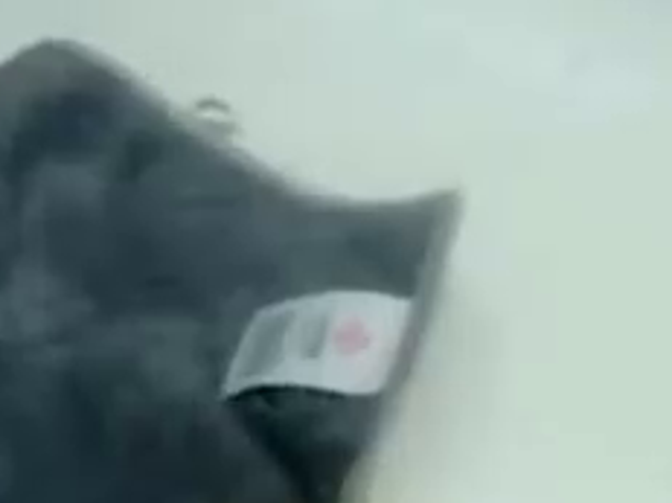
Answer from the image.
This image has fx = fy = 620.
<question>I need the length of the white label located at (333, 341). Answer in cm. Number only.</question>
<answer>3.7</answer>
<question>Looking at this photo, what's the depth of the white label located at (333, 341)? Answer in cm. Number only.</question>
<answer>13.5</answer>
